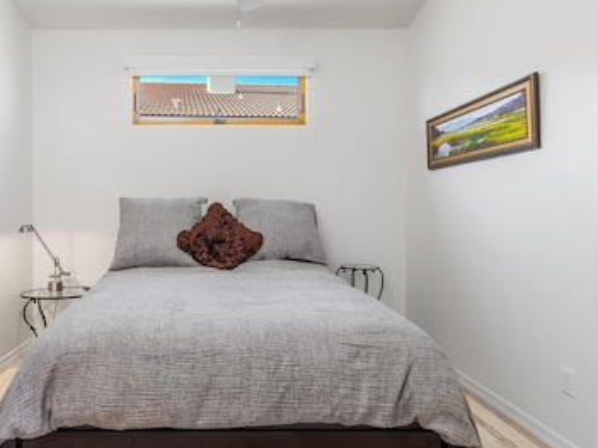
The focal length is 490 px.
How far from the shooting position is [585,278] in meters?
2.16

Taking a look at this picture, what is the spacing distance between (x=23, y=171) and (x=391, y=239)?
112 inches

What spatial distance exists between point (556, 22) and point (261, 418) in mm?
2053

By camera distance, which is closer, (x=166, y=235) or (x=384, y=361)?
(x=384, y=361)

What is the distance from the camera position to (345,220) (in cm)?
391

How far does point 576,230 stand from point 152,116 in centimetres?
284

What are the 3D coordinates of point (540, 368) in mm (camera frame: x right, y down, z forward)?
(1072, 659, 2438)

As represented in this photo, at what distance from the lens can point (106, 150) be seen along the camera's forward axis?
3577mm

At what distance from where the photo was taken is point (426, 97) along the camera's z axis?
3581mm

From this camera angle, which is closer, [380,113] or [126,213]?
[126,213]

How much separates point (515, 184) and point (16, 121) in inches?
122

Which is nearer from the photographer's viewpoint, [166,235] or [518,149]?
[518,149]

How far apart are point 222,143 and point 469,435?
2731mm

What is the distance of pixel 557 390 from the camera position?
2318 millimetres

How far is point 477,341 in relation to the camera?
2966 mm

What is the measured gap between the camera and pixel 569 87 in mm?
2227

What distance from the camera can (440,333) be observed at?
11.3ft

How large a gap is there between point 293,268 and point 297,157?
1166mm

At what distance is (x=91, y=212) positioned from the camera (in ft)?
11.7

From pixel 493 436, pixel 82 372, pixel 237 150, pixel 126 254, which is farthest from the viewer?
pixel 237 150

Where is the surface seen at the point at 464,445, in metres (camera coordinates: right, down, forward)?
(0.48, 0.67, 1.57)

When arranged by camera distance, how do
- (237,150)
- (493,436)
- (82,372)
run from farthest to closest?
(237,150) > (493,436) > (82,372)

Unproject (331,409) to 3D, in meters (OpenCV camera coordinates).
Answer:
(0.09, 0.56, 1.52)
